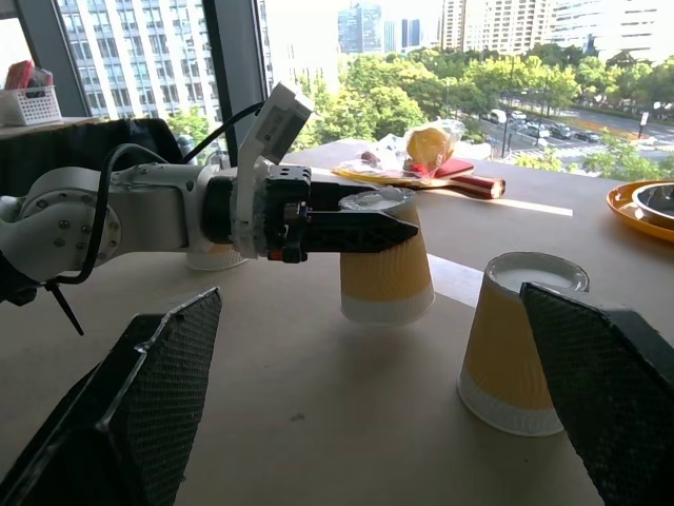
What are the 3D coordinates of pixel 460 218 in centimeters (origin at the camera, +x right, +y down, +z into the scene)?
(15.9, -4.6, 52.0)

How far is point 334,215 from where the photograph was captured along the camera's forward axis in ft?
0.88

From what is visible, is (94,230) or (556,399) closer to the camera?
(556,399)

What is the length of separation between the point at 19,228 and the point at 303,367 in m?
0.20

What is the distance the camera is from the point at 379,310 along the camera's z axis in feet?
0.99

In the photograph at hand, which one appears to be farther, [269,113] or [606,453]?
[269,113]

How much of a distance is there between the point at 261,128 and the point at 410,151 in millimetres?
430

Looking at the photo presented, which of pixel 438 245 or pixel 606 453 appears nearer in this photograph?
pixel 606 453

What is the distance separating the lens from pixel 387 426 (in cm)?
24.6

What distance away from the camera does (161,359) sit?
0.07 m

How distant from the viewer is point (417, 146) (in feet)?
2.12

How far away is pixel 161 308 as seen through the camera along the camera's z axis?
0.08 meters

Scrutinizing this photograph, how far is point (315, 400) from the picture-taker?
10.63 inches

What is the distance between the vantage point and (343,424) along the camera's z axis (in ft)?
0.82

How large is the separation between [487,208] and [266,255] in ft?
1.16

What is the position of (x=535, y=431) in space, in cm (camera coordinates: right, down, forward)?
(11.1, 9.6, 22.9)

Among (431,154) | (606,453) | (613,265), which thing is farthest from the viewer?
(431,154)

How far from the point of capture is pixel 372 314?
30.4 centimetres

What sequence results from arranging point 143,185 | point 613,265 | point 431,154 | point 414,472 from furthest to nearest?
1. point 431,154
2. point 613,265
3. point 143,185
4. point 414,472

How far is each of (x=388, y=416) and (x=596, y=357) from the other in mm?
196

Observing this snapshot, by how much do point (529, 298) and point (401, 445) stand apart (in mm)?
165

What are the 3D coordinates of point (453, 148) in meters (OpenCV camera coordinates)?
(0.187, -0.166, 0.647)

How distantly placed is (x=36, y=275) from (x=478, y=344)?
0.906ft
